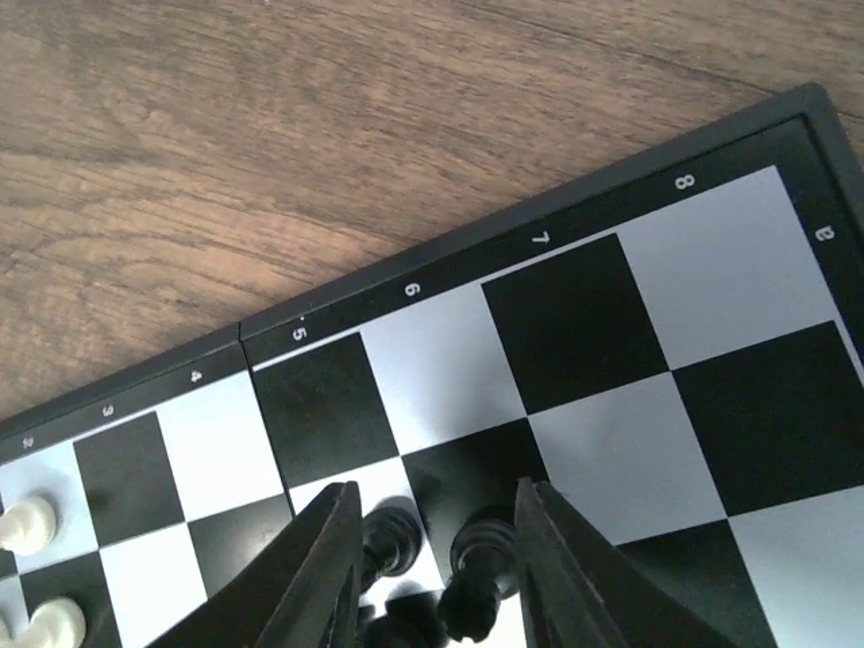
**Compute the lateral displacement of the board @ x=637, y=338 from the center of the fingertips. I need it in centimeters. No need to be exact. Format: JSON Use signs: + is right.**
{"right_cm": 4}

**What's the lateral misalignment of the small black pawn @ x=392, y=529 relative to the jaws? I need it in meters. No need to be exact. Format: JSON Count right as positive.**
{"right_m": -0.01}

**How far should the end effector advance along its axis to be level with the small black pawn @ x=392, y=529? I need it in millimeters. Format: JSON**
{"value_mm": 16}

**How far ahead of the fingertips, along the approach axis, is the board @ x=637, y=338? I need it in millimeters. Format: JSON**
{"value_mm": 29}

